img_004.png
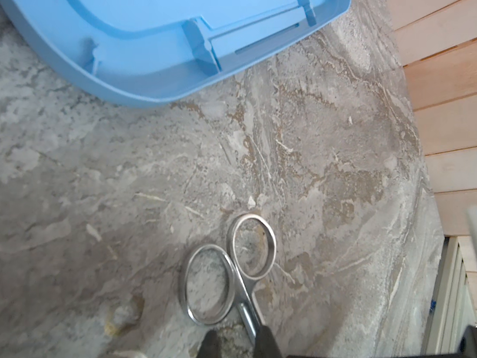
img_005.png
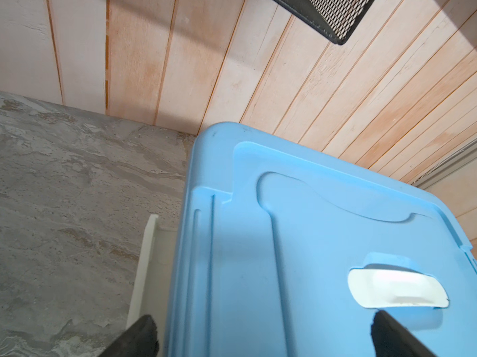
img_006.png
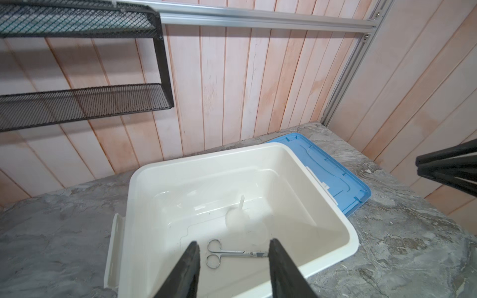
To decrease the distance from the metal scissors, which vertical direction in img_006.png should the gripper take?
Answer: down
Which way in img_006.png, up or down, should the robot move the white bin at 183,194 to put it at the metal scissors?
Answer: down
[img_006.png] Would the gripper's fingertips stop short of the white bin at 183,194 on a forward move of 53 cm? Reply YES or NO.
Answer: NO
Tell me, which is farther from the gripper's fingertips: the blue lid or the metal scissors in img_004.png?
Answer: the blue lid
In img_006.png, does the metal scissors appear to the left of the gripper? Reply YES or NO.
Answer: YES
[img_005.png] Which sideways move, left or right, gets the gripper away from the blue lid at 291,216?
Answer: left
